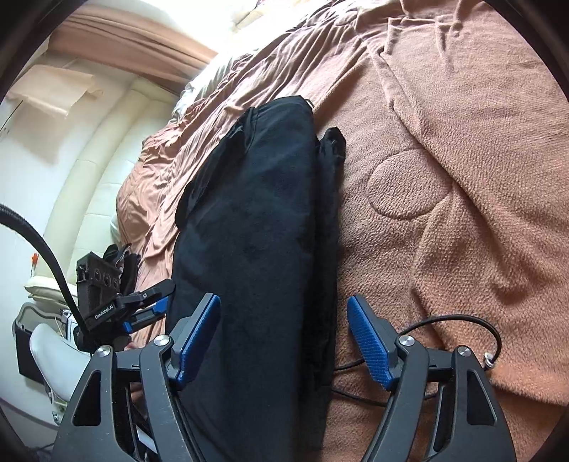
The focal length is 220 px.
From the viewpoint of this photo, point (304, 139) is 16 centimetres away.
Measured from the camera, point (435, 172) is 11 centimetres away.
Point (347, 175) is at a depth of 16 centimetres.
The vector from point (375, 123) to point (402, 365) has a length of 18 centimetres.
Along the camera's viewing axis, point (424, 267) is 11 centimetres out.
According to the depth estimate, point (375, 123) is 16 centimetres from the camera.
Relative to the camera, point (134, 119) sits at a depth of 133 centimetres.
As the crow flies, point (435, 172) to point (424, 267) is 6 centimetres.
